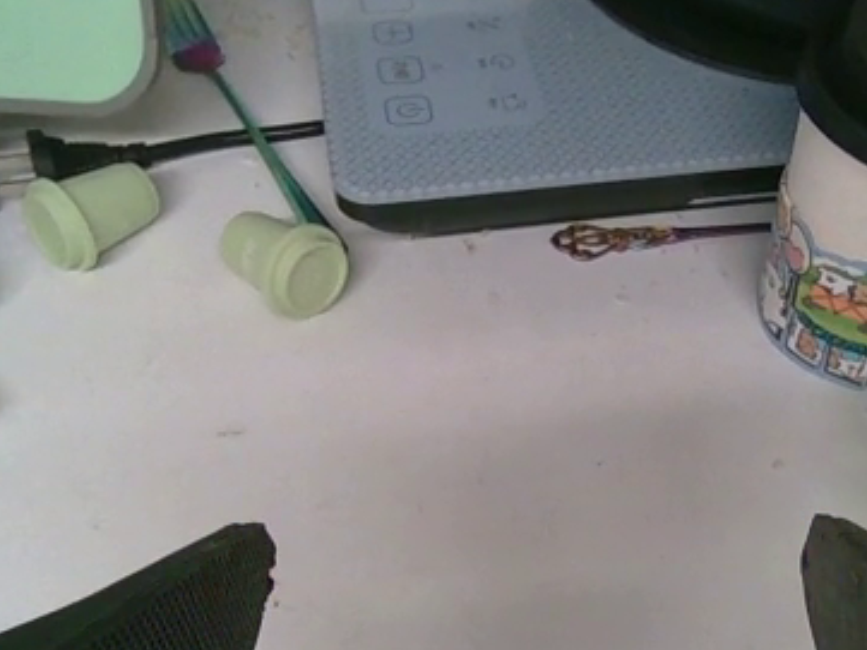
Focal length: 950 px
Q: With the gripper heading straight on, would it miss the induction hob at pixel (486, 49) by more than 0.04 m?
A: yes
Q: Looking at this image, if the gripper moves 0.4 m forward, will the fingertips stop short of the induction hob at pixel (486, 49)?
A: no
